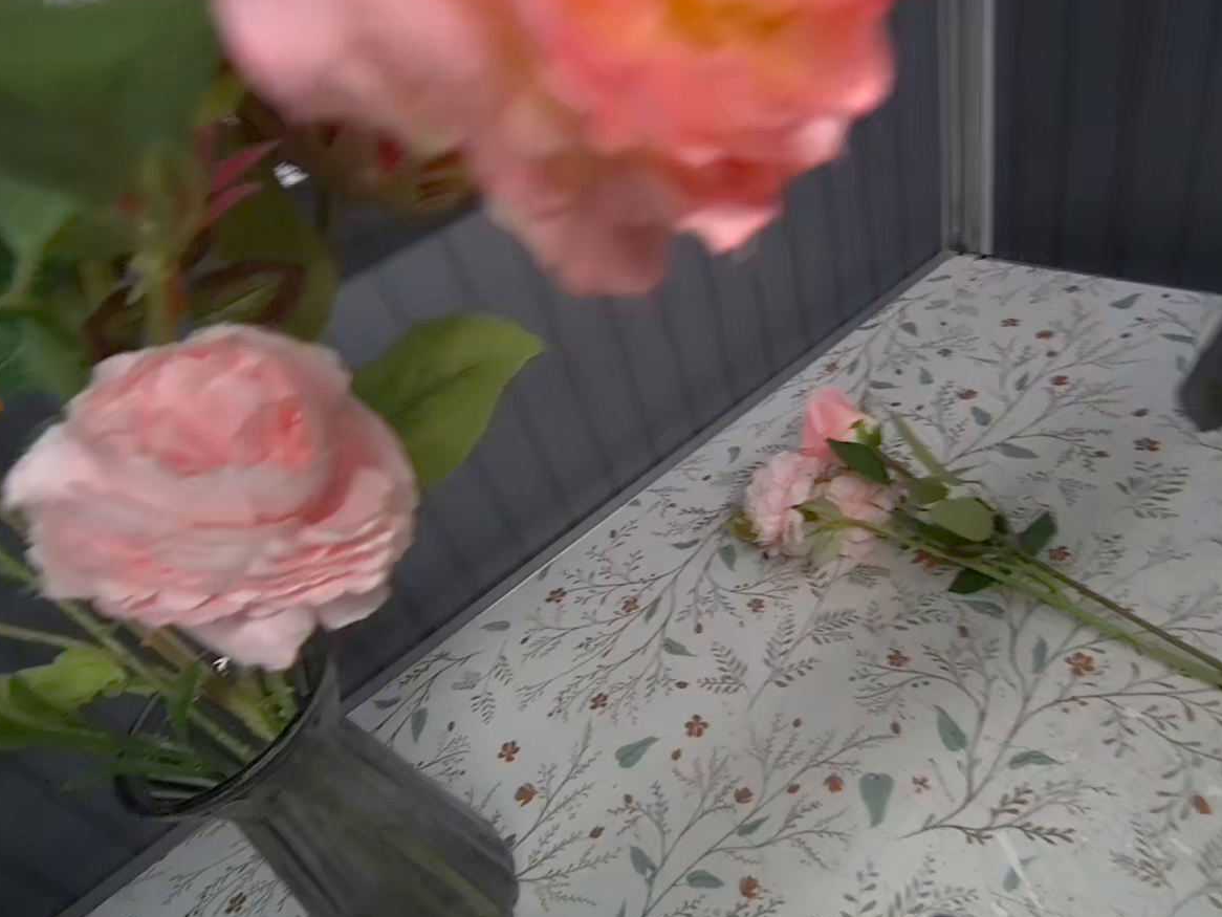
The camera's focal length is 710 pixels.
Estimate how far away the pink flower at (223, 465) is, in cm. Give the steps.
Physical size ≈ 6.3 cm
Opposite edges: (169, 625), (269, 331)
Size in the image = √((269 - 169)² + (625 - 331)²) = 311 px
Distance = focal length × physical size / size in the image = 710 × 6.3 / 311 = 14.4 cm
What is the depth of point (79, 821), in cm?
53.8
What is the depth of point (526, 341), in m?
0.248
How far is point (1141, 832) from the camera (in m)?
0.362
